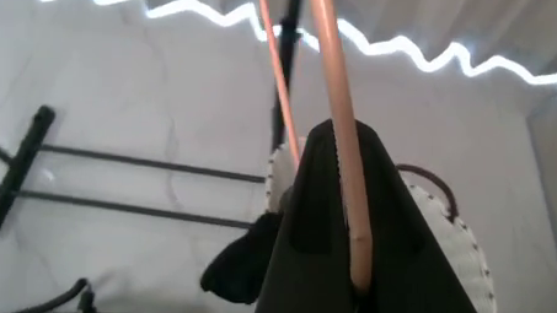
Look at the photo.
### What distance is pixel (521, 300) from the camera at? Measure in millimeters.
1108 mm

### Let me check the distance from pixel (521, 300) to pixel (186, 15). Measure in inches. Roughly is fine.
55 in

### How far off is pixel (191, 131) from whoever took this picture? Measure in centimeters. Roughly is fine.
126 cm

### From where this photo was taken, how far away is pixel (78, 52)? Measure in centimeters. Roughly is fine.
133 cm

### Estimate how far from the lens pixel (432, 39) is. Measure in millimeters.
1204 mm

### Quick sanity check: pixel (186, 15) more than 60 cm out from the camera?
yes

